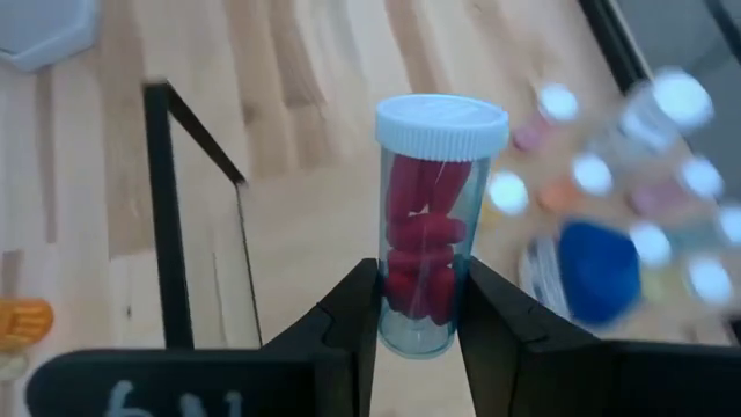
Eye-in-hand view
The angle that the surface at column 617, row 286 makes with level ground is 6°.
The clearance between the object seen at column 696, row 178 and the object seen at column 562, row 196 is 4 centimetres.
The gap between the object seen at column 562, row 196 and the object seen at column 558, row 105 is 3 centimetres.
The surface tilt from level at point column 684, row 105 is 2°.
